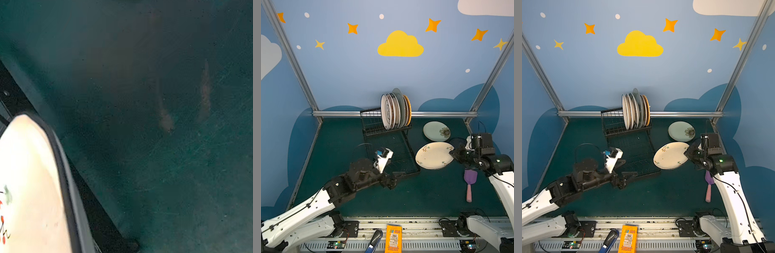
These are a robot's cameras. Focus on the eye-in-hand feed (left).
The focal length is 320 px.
**Question:** i need the depth for the spot at pixel (x=65, y=175)
**Answer:** That's 0.104 m.

**Question:** What's the camera's distance to the spot at pixel (x=140, y=243)?
**Answer:** Estimated at 0.350 m.

**Question:** What's the camera's distance to the spot at pixel (x=208, y=36)?
**Answer:** Roughly 0.327 m.

**Question:** Determine the distance from the spot at pixel (x=153, y=113) to the spot at pixel (x=208, y=36).
**Answer:** The distance is about 0.088 m.

**Question:** Along the viewing direction, how far away is the spot at pixel (x=113, y=168)?
**Answer:** Maybe 0.371 m.

**Question:** What is the Euclidean distance between the spot at pixel (x=140, y=243) and the spot at pixel (x=113, y=168)?
**Answer:** approx 0.082 m

**Question:** does the spot at pixel (x=153, y=113) exceed 0.21 m in distance from the camera
**Answer:** yes

**Question:** How far is the spot at pixel (x=65, y=175) located from the spot at pixel (x=179, y=109)?
**Answer:** I get 0.246 m.

